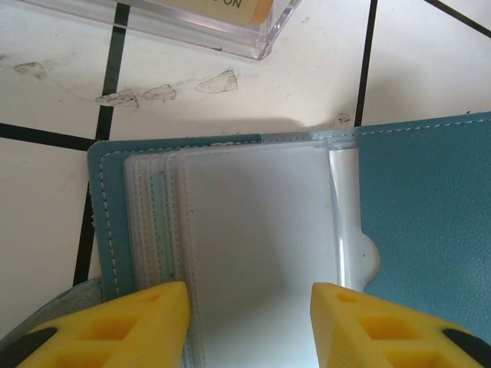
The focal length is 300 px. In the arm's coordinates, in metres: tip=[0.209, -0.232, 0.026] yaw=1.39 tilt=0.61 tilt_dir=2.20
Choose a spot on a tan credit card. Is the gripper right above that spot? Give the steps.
Tan credit card: pixel (235, 11)
Where the gripper would land: (240, 289)
Error right in the picture ≈ -0.001 m
Error up in the picture ≈ 0.089 m
Picture right, in the arm's axes = (cos(yaw), sin(yaw)) = (cos(1.39), sin(1.39)) = (0.180, 0.984)
Picture up, in the arm's axes = (-sin(yaw), cos(yaw)) = (-0.984, 0.180)
Move = error right × picture right + error up × picture up = -0.001 × (0.180, 0.984) + 0.089 × (-0.984, 0.180) = (-0.088, 0.015) m
New position = tip + move = (0.209, -0.232) + (-0.088, 0.015) = (0.121, -0.217) m
Distance to move = √((-0.088)² + 0.015²) = 0.089 m
Lined up (within 0.02 m)? 0.089 ≥ 0.02, so no
